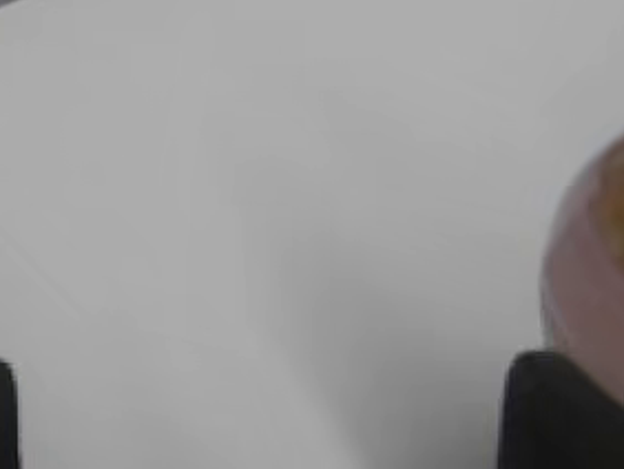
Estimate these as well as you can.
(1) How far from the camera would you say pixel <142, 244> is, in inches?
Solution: roughly 15.7 inches
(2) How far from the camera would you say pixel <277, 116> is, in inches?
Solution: roughly 17.4 inches
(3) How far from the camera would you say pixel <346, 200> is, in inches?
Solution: roughly 16.1 inches
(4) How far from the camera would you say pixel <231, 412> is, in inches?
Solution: roughly 13.8 inches
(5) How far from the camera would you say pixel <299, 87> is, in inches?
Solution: roughly 17.8 inches
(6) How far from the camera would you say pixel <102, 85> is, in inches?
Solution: roughly 18.1 inches
